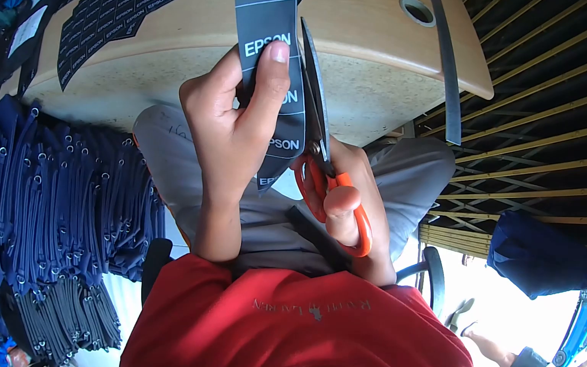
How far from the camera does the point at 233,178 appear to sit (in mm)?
175

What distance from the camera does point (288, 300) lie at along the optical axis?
293 mm

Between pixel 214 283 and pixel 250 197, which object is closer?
pixel 214 283

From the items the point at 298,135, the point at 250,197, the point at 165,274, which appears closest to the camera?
the point at 298,135

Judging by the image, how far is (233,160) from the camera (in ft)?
0.517

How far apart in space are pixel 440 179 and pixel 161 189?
596 millimetres

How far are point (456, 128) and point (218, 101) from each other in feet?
0.932

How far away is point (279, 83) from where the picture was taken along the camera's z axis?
125 millimetres

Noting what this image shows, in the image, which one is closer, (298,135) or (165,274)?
(298,135)

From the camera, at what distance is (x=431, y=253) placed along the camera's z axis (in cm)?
43.1

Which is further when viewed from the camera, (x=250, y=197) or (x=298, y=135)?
(x=250, y=197)

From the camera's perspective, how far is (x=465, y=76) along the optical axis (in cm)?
25.6

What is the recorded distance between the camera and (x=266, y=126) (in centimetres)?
14.2

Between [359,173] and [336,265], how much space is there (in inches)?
10.29

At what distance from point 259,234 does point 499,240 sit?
0.614 meters

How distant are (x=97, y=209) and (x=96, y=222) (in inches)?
1.62

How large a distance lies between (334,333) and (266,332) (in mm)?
76

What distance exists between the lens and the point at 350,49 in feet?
0.809

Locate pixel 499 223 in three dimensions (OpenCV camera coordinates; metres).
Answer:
(0.593, 0.118, 0.470)

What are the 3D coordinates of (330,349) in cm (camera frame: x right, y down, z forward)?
(3.8, 17.5, 19.8)

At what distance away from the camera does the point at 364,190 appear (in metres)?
0.189

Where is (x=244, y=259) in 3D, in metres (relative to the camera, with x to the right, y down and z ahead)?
(-0.084, 0.130, 0.380)

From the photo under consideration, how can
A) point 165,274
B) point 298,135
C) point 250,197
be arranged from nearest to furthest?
point 298,135 → point 165,274 → point 250,197
